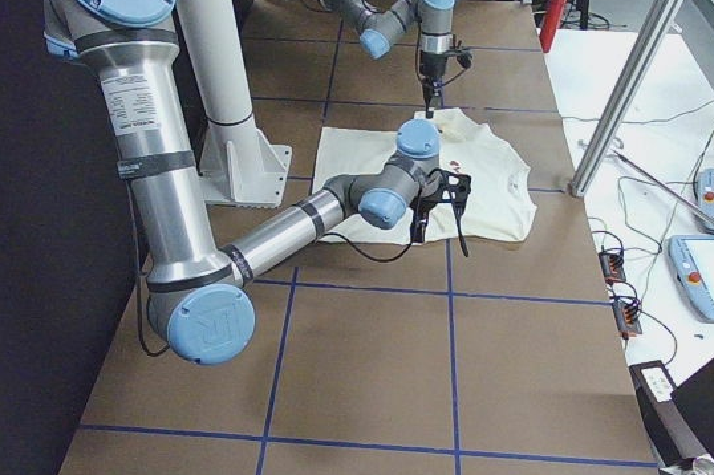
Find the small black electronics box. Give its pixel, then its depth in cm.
(611, 263), 138.0 cm
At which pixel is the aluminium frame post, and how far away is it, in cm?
(623, 100), 117.4 cm
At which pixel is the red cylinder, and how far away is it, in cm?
(556, 11), 196.4 cm
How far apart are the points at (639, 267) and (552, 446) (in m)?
0.70
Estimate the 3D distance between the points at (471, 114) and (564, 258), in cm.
66.1
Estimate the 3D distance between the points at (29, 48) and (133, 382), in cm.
66.8
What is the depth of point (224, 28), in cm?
108.7
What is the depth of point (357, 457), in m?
1.00
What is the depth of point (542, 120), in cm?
164.5
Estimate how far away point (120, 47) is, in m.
0.54
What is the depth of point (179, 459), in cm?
99.6
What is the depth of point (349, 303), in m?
1.22
